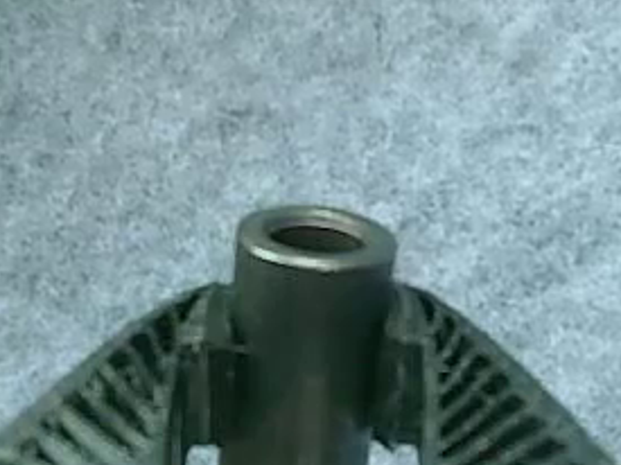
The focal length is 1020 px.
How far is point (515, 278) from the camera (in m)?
0.19
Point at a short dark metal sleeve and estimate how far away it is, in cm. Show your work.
Pixel: (312, 299)
Endpoints: (240, 366), (373, 379)
Span in pixels = √((373 − 240)² + (379 − 366)²) = 134 px
Physical span ≈ 1.5 cm
Depth = focal length × physical span ÷ span in pixels = 1020 × 1.5 ÷ 134 = 11.4 cm
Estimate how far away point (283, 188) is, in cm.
20.5
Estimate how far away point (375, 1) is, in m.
0.21
